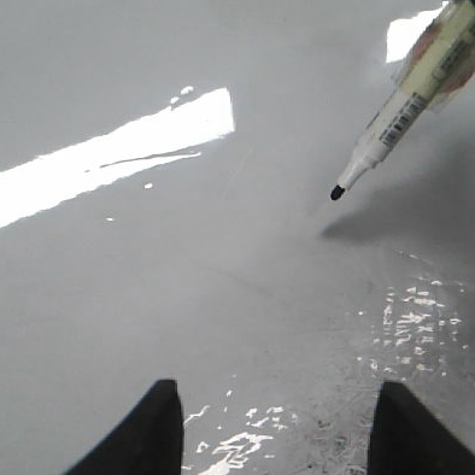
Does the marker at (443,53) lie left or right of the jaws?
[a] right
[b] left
a

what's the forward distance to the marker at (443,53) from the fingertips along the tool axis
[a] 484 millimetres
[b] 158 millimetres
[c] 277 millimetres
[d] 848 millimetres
b

